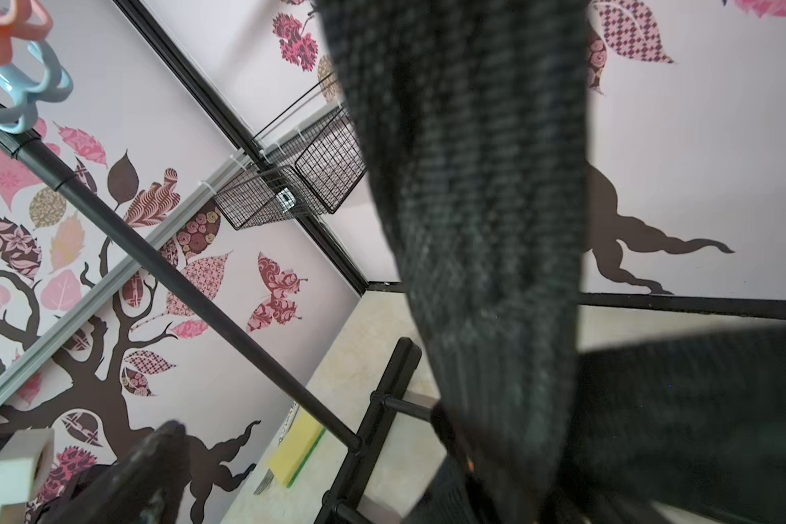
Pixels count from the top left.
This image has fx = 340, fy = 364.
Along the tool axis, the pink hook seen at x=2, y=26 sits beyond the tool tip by 15.1 cm.
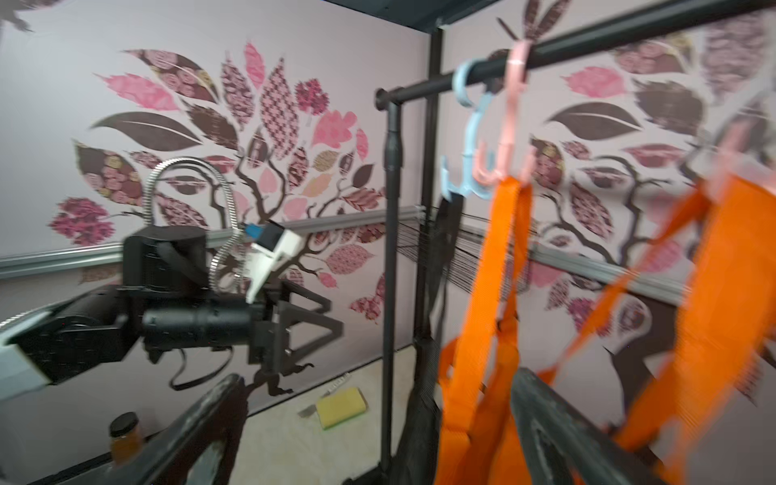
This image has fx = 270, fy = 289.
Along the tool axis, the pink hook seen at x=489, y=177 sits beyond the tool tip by 19.3 cm.
